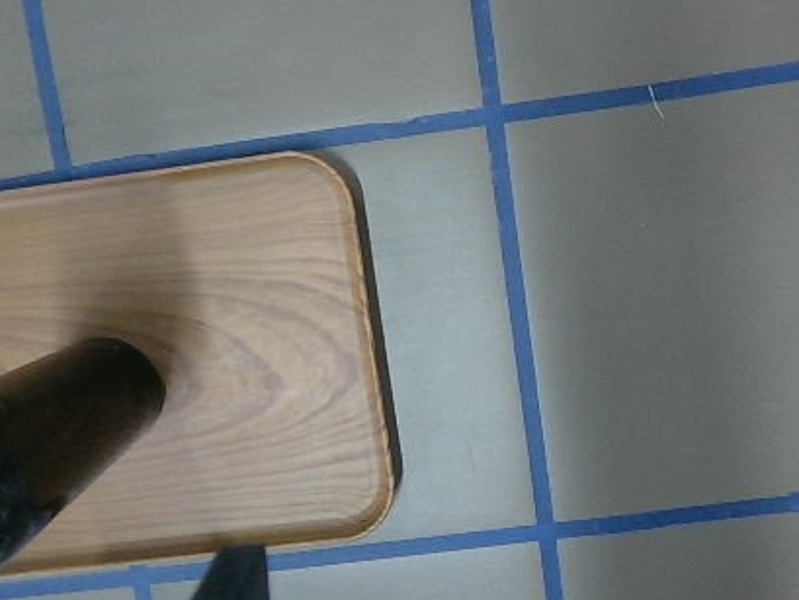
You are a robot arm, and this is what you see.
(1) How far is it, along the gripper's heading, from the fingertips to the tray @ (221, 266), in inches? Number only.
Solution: 13.8
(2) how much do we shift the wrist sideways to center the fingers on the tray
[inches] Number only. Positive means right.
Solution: -6.0
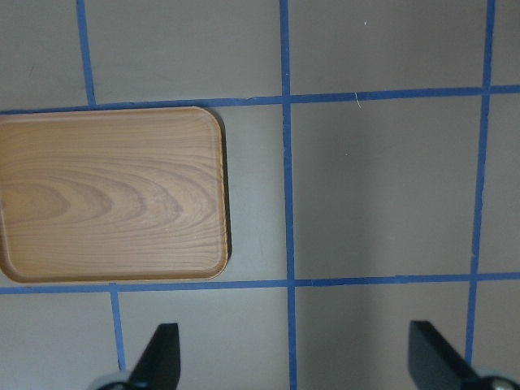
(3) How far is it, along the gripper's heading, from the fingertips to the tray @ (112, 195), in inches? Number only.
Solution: 13.2
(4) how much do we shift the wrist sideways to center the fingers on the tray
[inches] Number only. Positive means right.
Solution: -8.2
